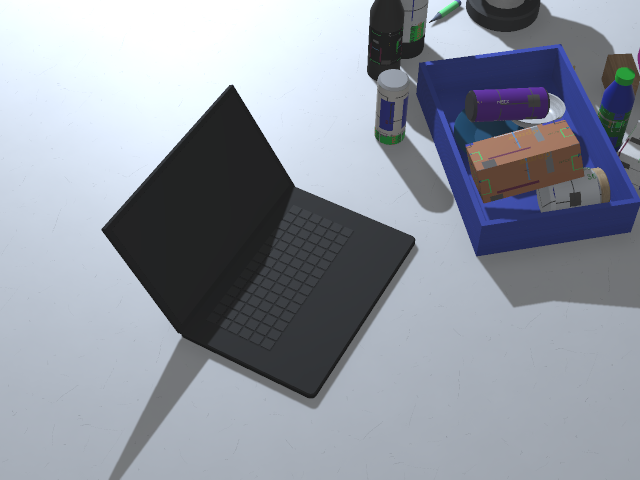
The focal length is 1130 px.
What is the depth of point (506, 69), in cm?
200.8
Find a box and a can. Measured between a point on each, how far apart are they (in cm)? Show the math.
Box: pixel (525, 160), depth ≈ 174.0 cm
Can: pixel (507, 104), depth ≈ 186.5 cm
Gap across the image ≈ 10.2 cm
Depth gap = 186.5 − 174.0 = 12.5 cm
Total distance = √(gap across the image² + depth gap²) = √(10.2² + 12.5²) = 16.1 cm
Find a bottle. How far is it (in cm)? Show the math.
Location: (617, 106)
Opposite edges: (601, 103), (630, 112)
Size in pixels = √((630 − 601)² + (112 − 103)²) = 30 px
Real size ≈ 4.9 cm
Distance = focal length × real size ÷ size in pixels = 1130 × 4.9 ÷ 30 = 184.6 cm
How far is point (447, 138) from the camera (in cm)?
185.3
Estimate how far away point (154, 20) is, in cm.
214.8
